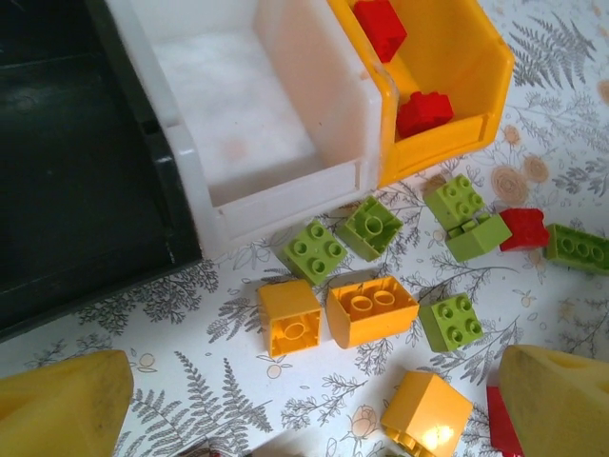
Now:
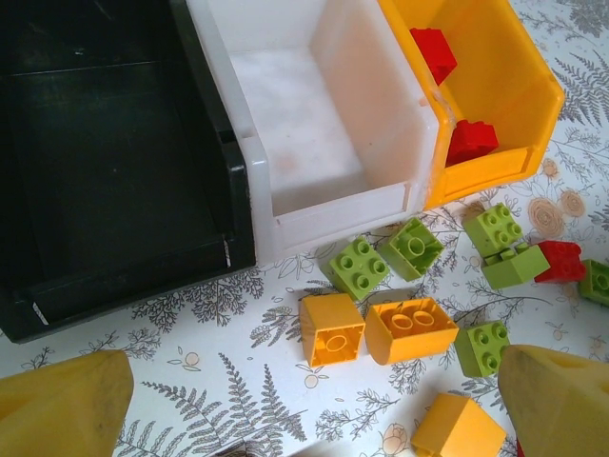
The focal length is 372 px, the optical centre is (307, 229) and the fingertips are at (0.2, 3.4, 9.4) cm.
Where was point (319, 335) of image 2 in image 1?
[275, 324]
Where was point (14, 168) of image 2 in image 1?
out of view
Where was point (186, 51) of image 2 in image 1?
[102, 41]
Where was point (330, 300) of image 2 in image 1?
[285, 287]
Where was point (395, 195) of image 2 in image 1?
[345, 175]
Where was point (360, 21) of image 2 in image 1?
out of view
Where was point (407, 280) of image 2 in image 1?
[369, 260]
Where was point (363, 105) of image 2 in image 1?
[308, 84]
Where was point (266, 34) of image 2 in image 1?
[203, 18]
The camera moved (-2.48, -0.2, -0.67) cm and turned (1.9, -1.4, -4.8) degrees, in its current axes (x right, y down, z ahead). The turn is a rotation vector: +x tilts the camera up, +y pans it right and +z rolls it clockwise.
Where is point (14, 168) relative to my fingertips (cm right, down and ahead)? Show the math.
Match in image 1: out of view, so can't triangulate
Depth by eye ≈ 20.9 cm
Right of the camera ≈ -16.7 cm
Down from the camera ≈ -3.5 cm
Offset = (right, down, depth) - fingertips = (-16.7, -3.5, 20.9) - (0.2, 3.4, 9.4) = (-16.9, -6.9, 11.5) cm
Between the fingers? no
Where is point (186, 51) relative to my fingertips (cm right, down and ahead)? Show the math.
Match in image 1: (102, 41)
Lens distortion: small
Without the rotation = (102, 41) rotated by (-1.9, 1.4, 4.8) degrees = (132, 43)
Disparity in x = 132 - 186 = -54 px
Pixels from centre = 132 - 307 = -175 px
Depth = (focal length * move right - pixels from centre * move ahead) / disparity = (372 * (-2.48) - (-175) * (-0.67)) / (-54) = (-922.56 - 117.25) / (-54) = -1039.81 / (-54) = 19.3 cm
Right of the camera = (x - centre x) * depth / focal length = (186 - 307) * 19.3 / 372 = -6.3 cm
Down from the camera = (y - centre y) * depth / focal length = (51 - 229) * 19.3 / 372 = -9.2 cm
Offset = (right, down, depth) - fingertips = (-6.3, -9.2, 19.3) - (0.2, 3.4, 9.4) = (-6.5, -12.6, 9.9) cm
Between the fingers? no
